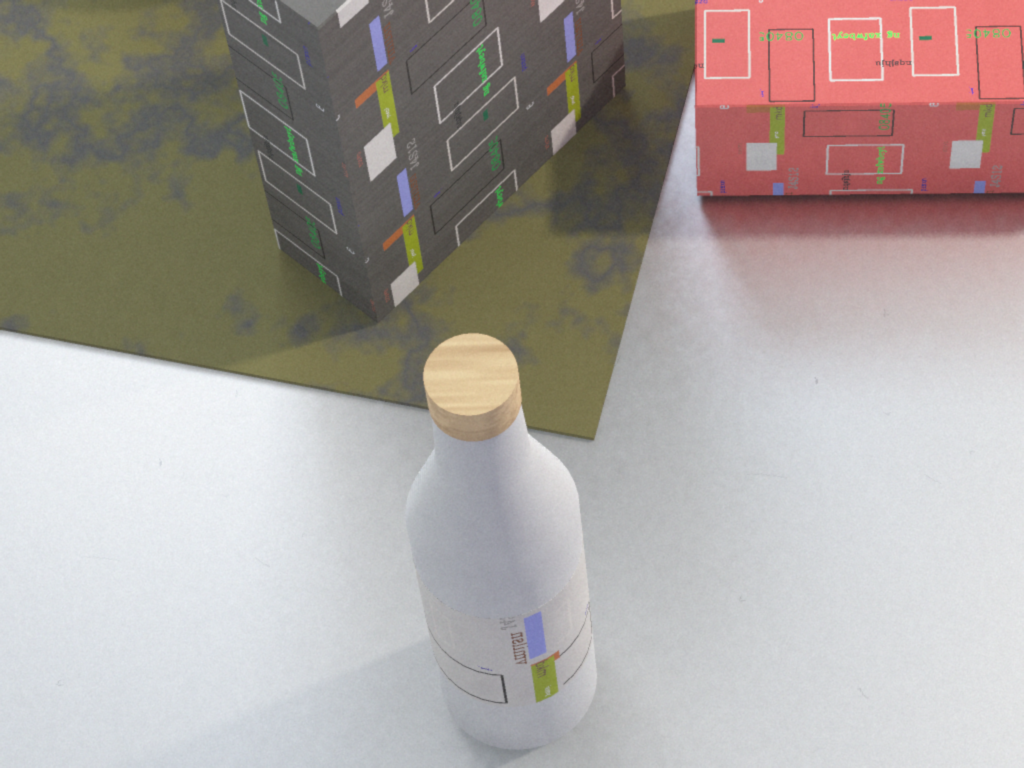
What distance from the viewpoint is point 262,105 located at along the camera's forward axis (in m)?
1.133

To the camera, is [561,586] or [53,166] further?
[53,166]

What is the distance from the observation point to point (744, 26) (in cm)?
119.8

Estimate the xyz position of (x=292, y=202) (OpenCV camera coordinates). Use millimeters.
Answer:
(-88, -73, 1185)

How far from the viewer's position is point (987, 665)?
112.3 cm

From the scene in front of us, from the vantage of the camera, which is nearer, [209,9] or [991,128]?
[991,128]

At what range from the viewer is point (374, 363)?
1206 mm

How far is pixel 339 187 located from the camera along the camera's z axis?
1.136 metres

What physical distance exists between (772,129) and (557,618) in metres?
0.257

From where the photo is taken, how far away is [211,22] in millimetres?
1299

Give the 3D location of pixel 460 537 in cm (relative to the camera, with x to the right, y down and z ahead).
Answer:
(-1.7, 5.1, 98.7)

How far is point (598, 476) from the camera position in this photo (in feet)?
3.857

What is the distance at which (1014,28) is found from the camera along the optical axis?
1.188 metres

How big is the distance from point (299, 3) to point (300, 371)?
0.205 metres

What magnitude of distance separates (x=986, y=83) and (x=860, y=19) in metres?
0.059

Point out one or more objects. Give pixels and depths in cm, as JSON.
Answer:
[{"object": "bottle", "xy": [499, 556], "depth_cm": 99.0}]

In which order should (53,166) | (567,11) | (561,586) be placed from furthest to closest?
(53,166)
(567,11)
(561,586)

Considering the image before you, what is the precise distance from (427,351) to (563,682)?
18.2cm
